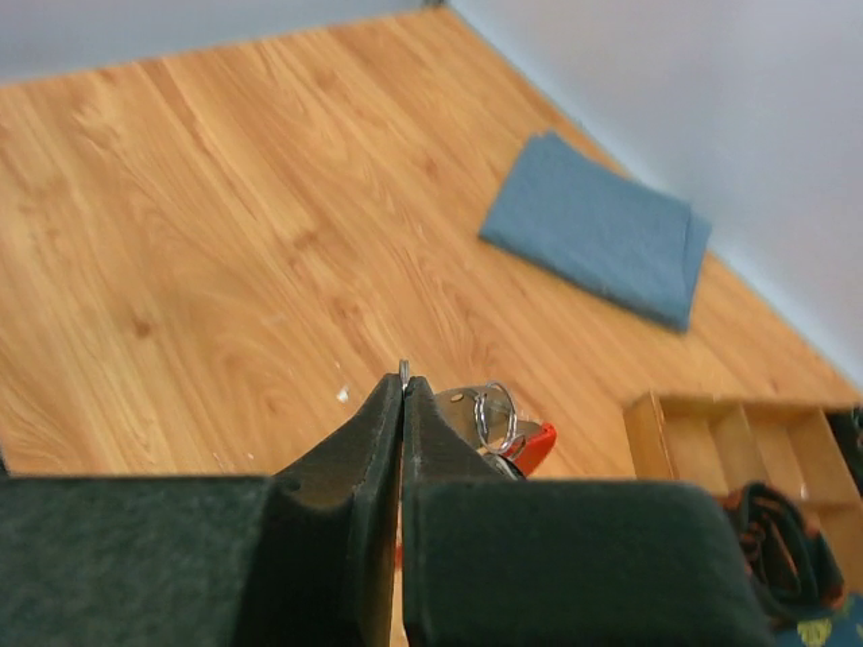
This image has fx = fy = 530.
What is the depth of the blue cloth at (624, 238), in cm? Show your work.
Physical size ~ 23.6 cm
Edge pixels: (505, 179), (697, 275)
Size in the image = sqrt((697 - 505)**2 + (275 - 179)**2) = 215 px
Depth = focal length * physical size / size in the image = 530 * 23.6 / 215 = 58.2 cm
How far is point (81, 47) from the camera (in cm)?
60.9
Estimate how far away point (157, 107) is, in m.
0.57
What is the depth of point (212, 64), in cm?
62.7
